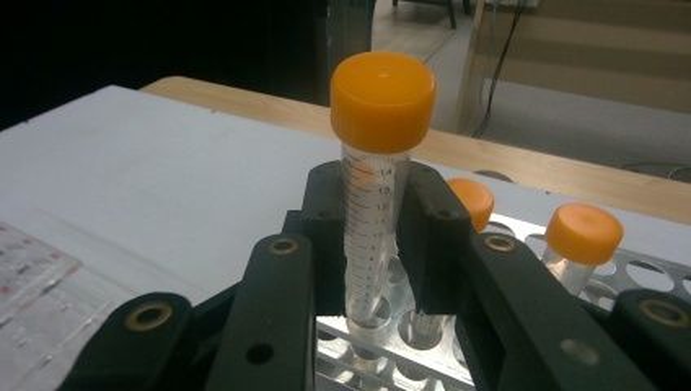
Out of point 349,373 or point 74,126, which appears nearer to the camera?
point 349,373

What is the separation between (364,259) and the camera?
0.10 metres

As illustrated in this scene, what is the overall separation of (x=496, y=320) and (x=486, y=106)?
1594 millimetres

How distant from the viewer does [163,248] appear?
0.28 metres

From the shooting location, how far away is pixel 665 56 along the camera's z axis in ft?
3.55

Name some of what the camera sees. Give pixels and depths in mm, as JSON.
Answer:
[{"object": "metal rack", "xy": [391, 359], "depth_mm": 148}]

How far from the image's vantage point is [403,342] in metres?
0.15

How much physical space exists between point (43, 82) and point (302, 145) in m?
0.89

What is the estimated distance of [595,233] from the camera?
114 mm

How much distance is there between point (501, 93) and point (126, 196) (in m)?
2.08

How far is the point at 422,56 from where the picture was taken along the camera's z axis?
8.535ft

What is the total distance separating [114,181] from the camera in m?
0.35

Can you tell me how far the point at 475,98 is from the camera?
4.897 ft

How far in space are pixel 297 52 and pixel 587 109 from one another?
153.9 cm

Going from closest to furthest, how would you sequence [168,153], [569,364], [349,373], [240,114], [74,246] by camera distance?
[569,364], [349,373], [74,246], [168,153], [240,114]

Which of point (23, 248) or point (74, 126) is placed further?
point (74, 126)

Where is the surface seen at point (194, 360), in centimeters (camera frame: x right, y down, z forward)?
(-2.6, 2.8, 6.0)

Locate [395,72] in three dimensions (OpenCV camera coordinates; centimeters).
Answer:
(0.9, -2.3, 6.5)
